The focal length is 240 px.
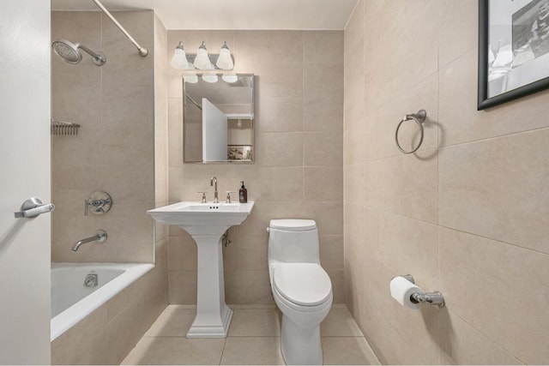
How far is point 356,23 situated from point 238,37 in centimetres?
94

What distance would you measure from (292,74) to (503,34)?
5.11 feet

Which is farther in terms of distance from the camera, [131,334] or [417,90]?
[131,334]

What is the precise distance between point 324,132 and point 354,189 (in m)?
0.57

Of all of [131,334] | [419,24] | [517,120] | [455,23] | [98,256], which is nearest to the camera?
[517,120]

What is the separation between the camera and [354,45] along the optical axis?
1.80 metres

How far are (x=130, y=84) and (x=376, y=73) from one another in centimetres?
173

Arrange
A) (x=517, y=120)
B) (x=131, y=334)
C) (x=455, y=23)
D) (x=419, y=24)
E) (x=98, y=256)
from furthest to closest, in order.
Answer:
(x=98, y=256) > (x=131, y=334) > (x=419, y=24) > (x=455, y=23) > (x=517, y=120)

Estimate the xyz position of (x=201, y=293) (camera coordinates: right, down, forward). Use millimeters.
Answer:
(-520, 784, 1720)

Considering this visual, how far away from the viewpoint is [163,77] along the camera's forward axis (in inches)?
78.6

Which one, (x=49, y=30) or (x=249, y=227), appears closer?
(x=49, y=30)

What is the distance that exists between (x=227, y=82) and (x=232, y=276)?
1641 millimetres

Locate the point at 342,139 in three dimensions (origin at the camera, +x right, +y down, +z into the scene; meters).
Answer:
(0.58, -0.37, 2.05)

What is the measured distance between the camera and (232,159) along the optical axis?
205 centimetres

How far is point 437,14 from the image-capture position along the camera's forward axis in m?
0.92

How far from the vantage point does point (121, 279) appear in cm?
154

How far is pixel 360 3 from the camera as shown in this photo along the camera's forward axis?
5.48ft

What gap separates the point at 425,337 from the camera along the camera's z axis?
0.98 m

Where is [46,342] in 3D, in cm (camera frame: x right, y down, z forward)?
(-77, 54, 82)

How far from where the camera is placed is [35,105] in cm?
79

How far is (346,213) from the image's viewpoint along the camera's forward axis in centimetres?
202

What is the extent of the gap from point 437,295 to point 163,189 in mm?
1890

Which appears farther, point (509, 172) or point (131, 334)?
point (131, 334)
